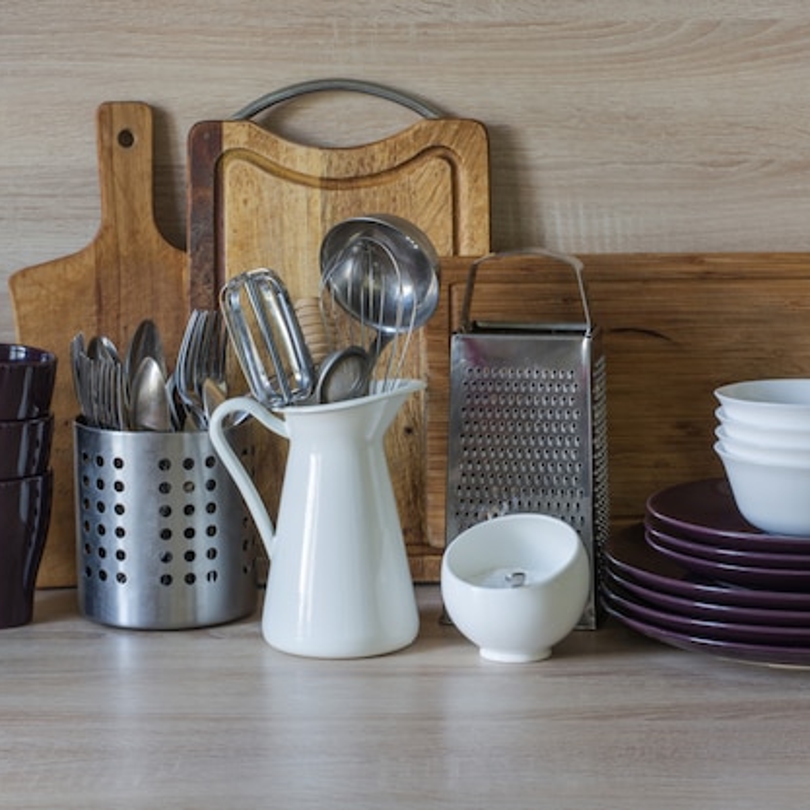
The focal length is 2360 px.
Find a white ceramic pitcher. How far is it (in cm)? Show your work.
Pixel: (331, 527)
Edge pixels: (313, 406), (350, 657)
Span in the image = √((350 − 313)² + (657 − 406)²) = 254 px
Physical span ≈ 16.4 cm
Depth = focal length × physical span / span in the image = 2360 × 16.4 / 254 = 152.4 cm
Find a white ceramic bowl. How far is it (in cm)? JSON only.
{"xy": [809, 496], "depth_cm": 148.6}
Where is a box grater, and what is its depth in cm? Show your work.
Pixel: (527, 420)
Edge pixels: (507, 253), (577, 626)
Span in the image = √((577 − 507)² + (626 − 253)²) = 380 px
Physical span ≈ 25.6 cm
Depth = focal length × physical span / span in the image = 2360 × 25.6 / 380 = 159.0 cm
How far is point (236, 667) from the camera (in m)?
1.514
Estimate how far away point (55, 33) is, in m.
1.742
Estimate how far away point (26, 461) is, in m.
1.601
